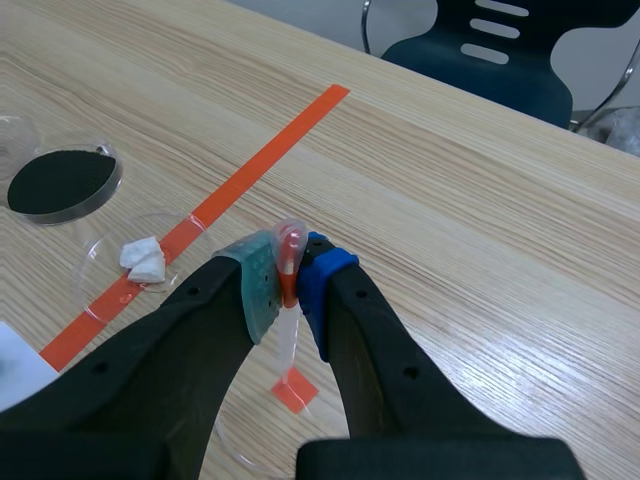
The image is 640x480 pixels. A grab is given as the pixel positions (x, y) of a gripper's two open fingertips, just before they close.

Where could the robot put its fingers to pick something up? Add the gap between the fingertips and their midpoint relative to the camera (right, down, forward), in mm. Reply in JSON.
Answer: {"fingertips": [[113, 286], [178, 242]], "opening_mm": 51, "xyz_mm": [-123, 18, 268]}

